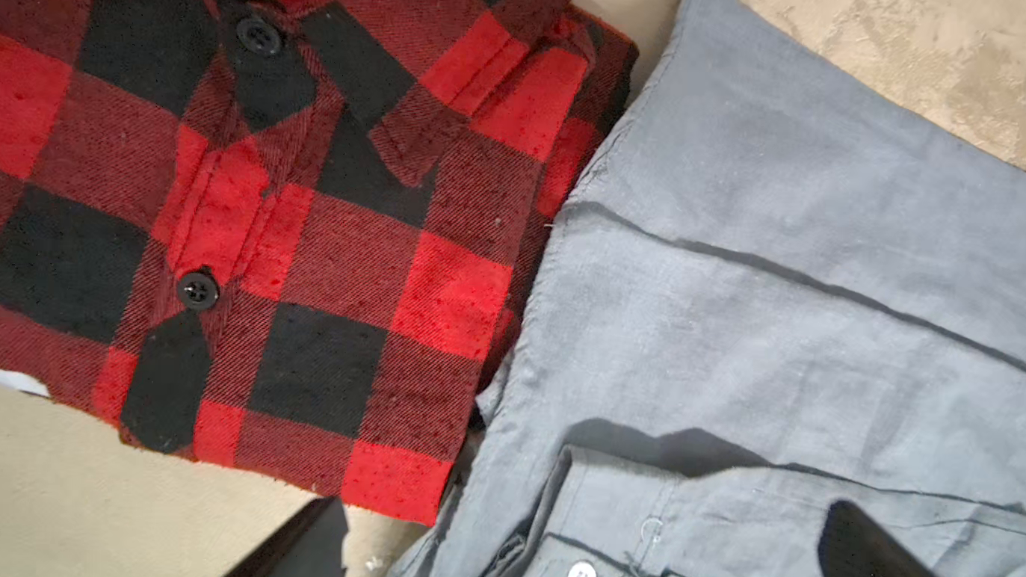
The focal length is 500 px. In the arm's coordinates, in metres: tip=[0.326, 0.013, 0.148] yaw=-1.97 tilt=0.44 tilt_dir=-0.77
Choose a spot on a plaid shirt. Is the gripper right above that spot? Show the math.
Plaid shirt: pixel (253, 121)
Where the gripper would land: (530, 361)
Gap right in the picture ≈ -0.092 m
Gap up in the picture ≈ 0.084 m
Picture right, in the arm's axes = (cos(yaw), sin(yaw)) = (cos(-1.97), sin(-1.97)) = (-0.389, -0.921)
Picture up, in the arm's axes = (-sin(yaw), cos(yaw)) = (0.921, -0.389)
Move = gap right · picture right + gap up · picture up = -0.092 · (-0.389, -0.921) + 0.084 · (0.921, -0.389) = (0.113, 0.052) m
Goal = tip + move = (0.326, 0.013) + (0.113, 0.052) = (0.439, 0.065) m
Distance to move = √(0.113² + 0.052²) = 0.124 m
Lined up (within 0.02 m)? 0.124 ≥ 0.02, so no
